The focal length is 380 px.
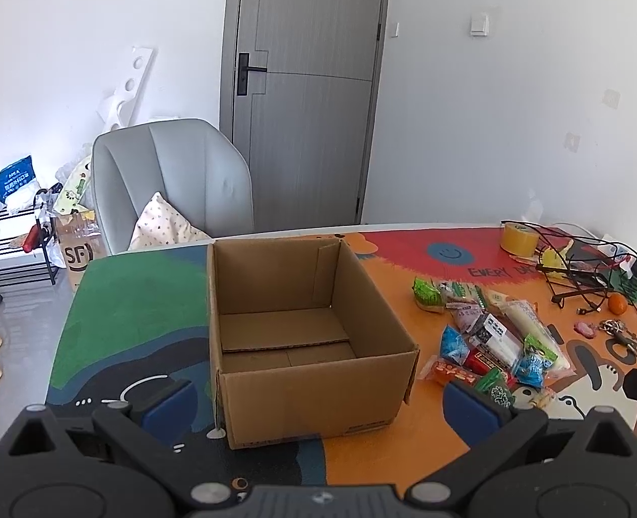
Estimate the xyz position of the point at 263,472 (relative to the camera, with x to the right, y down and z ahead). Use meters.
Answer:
(-0.047, 0.177, 0.276)

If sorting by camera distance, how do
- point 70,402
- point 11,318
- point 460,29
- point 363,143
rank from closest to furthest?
point 70,402
point 460,29
point 11,318
point 363,143

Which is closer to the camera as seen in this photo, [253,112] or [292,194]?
[253,112]

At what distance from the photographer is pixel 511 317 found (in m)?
0.460

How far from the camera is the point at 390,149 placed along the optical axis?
6.517 ft

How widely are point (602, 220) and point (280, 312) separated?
95.8cm

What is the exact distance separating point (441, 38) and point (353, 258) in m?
1.520

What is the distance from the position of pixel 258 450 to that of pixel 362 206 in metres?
2.171

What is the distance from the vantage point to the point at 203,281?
53.0cm

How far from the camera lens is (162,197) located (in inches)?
37.84

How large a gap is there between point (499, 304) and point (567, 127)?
836 millimetres

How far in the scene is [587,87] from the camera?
0.815 meters

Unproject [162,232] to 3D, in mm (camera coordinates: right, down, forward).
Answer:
(-398, -73, 903)

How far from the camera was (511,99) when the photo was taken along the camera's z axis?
112.8cm

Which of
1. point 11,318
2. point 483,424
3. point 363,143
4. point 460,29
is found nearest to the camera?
point 483,424

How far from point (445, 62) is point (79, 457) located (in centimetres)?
176.9

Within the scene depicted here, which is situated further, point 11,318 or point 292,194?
point 292,194

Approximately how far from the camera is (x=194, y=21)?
156.3 cm

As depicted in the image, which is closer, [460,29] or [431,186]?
[460,29]

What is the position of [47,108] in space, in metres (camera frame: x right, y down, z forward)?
(-1.408, -0.828, 1.474)

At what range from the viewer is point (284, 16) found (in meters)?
1.699

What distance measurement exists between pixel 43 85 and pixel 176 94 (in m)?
0.759

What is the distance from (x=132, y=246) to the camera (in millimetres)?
825
